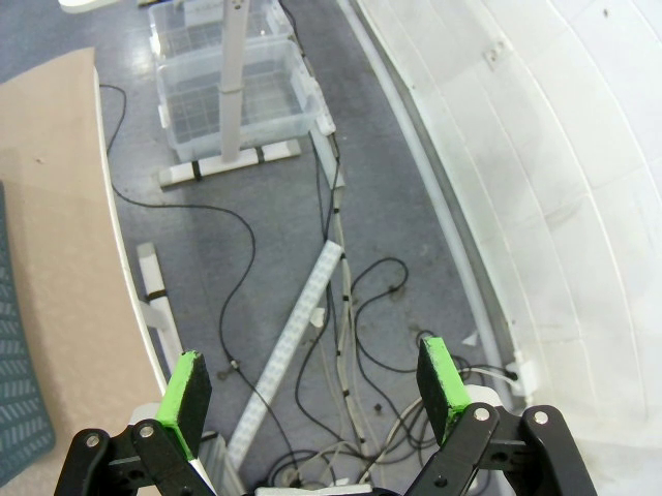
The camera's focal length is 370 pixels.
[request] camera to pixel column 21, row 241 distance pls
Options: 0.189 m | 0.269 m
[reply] 0.269 m
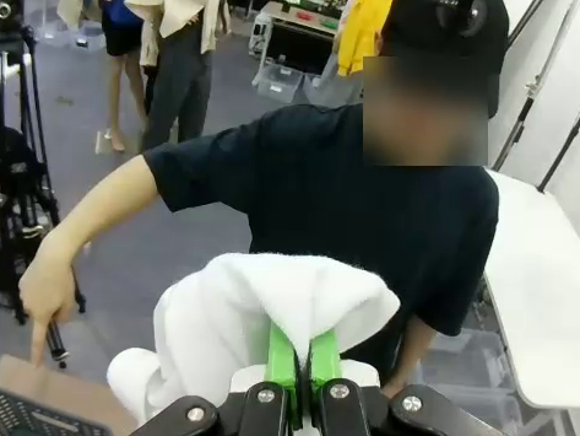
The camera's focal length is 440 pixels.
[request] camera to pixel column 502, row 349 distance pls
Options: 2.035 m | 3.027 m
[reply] 2.035 m
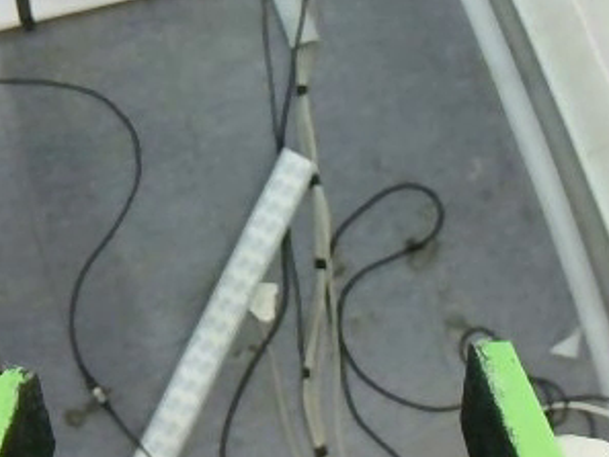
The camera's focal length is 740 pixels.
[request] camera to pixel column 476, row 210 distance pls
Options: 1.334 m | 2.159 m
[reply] 1.334 m
